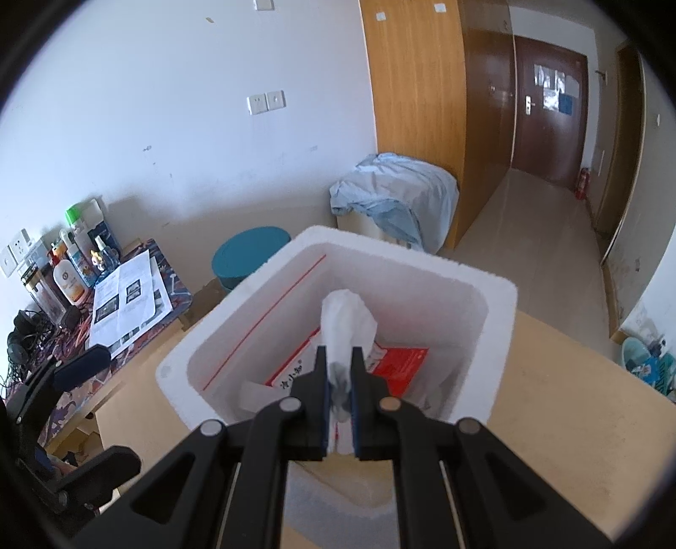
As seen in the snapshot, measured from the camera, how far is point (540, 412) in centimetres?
20.1

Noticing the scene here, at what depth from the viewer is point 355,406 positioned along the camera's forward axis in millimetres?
77

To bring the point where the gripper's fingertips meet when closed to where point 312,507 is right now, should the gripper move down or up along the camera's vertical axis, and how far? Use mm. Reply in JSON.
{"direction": "down", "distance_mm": 167}

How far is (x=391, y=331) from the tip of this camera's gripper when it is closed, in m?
0.099

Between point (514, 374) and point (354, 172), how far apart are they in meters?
1.372

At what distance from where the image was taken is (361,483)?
0.189 metres

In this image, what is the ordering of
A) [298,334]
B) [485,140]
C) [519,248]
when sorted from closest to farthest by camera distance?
[298,334] → [485,140] → [519,248]

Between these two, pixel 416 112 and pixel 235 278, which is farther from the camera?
pixel 416 112

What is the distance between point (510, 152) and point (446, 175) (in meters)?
2.409

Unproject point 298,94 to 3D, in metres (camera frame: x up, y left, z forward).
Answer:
(0.886, 0.182, 0.934)

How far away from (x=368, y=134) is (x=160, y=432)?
65.12 inches

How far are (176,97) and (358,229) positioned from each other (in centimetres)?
107.6

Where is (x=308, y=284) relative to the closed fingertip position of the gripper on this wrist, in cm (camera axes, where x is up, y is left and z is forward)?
(3.9, 2.4, 7.1)

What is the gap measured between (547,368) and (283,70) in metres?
1.301

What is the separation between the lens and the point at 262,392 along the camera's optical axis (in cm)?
17.1

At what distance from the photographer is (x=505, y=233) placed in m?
1.671

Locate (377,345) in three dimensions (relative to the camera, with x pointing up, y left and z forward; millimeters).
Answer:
(-53, -36, 234)

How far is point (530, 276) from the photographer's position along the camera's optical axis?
1.335 metres

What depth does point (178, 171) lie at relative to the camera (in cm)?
74.2

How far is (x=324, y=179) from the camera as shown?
4.247ft

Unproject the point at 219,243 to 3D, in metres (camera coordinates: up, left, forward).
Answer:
(0.190, 0.505, 1.016)

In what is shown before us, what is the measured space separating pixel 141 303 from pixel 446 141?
4.919 ft

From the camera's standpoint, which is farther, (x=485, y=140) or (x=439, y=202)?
(x=485, y=140)

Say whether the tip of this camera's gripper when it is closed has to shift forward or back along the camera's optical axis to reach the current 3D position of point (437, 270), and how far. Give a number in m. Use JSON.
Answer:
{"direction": "forward", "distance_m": 0.032}

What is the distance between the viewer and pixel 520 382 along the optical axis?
23.5 centimetres

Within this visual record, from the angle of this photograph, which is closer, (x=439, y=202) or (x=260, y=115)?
(x=260, y=115)

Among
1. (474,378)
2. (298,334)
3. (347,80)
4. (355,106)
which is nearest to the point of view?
(474,378)
